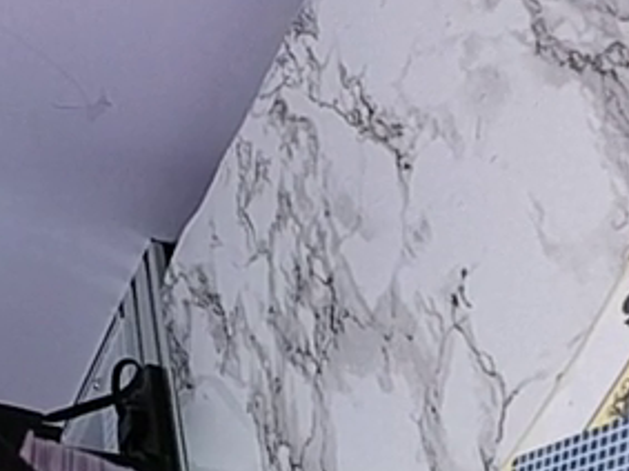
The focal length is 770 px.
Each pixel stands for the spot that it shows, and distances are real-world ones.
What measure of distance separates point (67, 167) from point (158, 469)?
232 mm

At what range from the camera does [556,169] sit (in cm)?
24.5

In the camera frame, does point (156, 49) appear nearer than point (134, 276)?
Yes

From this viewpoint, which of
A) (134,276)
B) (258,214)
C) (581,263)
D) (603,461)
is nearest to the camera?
(603,461)

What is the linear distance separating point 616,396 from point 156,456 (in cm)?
34.7

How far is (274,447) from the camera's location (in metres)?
0.354

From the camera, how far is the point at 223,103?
1.772 feet

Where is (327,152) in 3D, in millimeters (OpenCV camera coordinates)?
(7, -41, 383)

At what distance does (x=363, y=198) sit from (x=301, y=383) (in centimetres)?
8.9

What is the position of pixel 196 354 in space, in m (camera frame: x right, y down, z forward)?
(-0.072, 0.073, 0.464)

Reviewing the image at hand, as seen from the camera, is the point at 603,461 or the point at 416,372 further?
the point at 416,372

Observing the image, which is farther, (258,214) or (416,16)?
(258,214)

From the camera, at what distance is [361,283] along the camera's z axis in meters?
0.328

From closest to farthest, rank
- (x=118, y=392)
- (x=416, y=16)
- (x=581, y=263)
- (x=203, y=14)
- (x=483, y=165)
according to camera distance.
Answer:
1. (x=581, y=263)
2. (x=483, y=165)
3. (x=416, y=16)
4. (x=203, y=14)
5. (x=118, y=392)

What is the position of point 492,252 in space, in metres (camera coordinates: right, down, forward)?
(0.062, 0.005, 0.262)

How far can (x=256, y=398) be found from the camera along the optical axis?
15.11 inches

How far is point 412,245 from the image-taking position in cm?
30.4

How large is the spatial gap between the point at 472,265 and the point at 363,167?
98mm

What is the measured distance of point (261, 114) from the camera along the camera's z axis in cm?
46.7

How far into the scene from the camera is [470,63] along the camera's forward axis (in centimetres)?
29.9

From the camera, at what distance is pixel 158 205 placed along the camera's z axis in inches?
22.93

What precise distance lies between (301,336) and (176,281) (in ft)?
0.616
